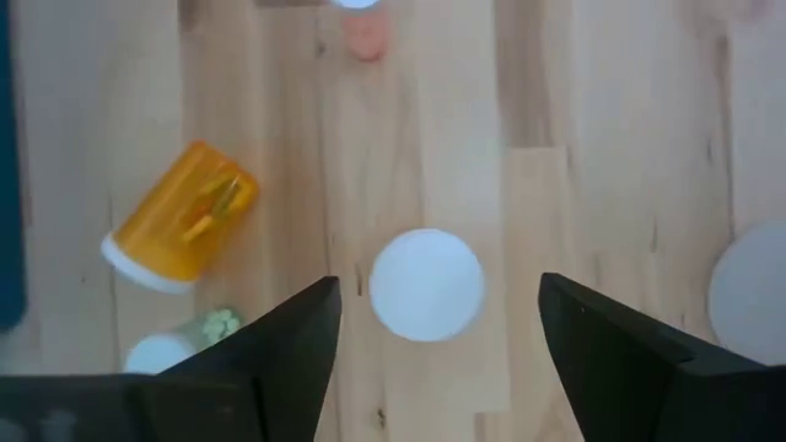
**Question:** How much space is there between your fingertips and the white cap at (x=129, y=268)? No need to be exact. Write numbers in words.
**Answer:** fifteen centimetres

